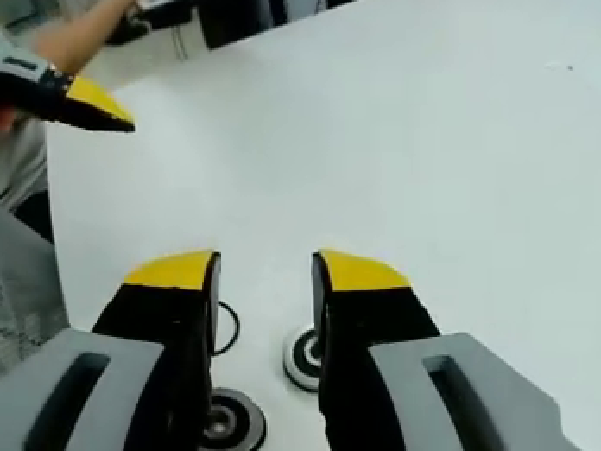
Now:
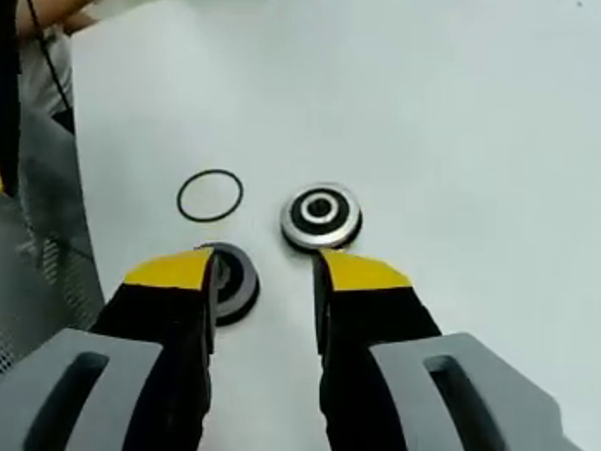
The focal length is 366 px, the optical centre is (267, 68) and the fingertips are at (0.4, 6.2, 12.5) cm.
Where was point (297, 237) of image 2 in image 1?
[301, 379]
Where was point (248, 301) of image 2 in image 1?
[254, 446]
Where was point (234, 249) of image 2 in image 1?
[236, 394]
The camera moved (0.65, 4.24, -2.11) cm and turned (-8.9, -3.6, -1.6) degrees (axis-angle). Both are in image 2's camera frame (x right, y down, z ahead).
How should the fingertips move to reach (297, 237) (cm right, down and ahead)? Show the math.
Same point in image 1: (301, 379)
Lens distortion: too large to triangulate
Depth: about 16.7 cm
Right of the camera: about 1.5 cm
Down from the camera: about 8.3 cm
From the fingertips = (right, down, depth) - fingertips = (1.5, 8.3, 16.7) - (0.4, 6.2, 12.5) = (1.1, 2.1, 4.2) cm
Between the fingers? no
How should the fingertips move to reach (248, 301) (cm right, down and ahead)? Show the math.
Same point in image 1: (254, 446)
Lens distortion: too large to triangulate
Depth: about 14.7 cm
Right of the camera: about -0.9 cm
Down from the camera: about 11.0 cm
From the fingertips = (right, down, depth) - fingertips = (-0.9, 11.0, 14.7) - (0.4, 6.2, 12.5) = (-1.3, 4.8, 2.2) cm
Between the fingers? no
